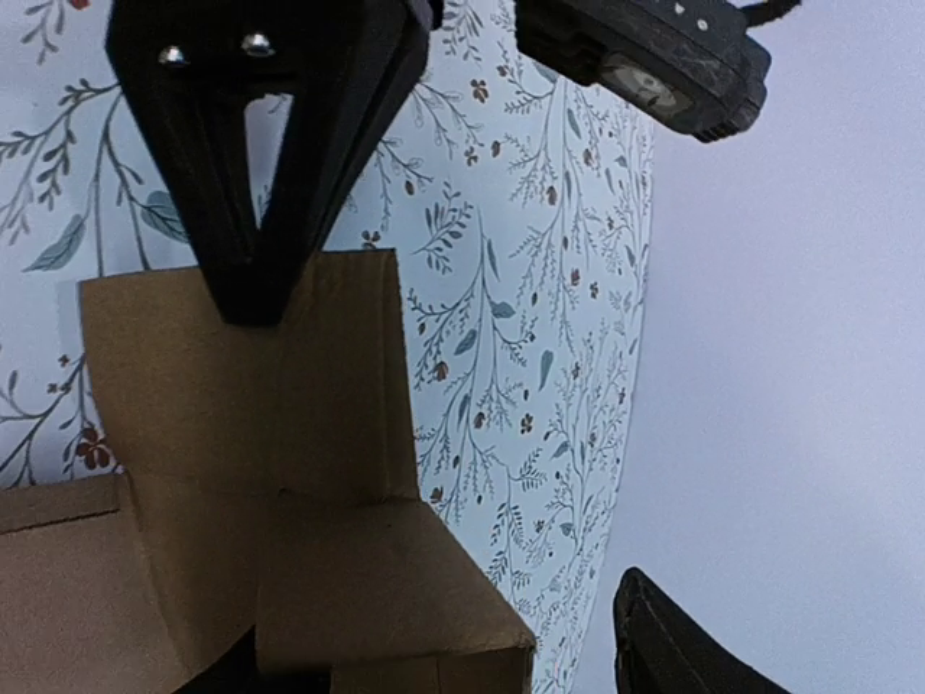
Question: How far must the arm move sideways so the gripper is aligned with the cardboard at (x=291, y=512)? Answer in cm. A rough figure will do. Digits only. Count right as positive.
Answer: -5

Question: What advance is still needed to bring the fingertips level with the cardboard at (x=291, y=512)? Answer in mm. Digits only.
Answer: 26

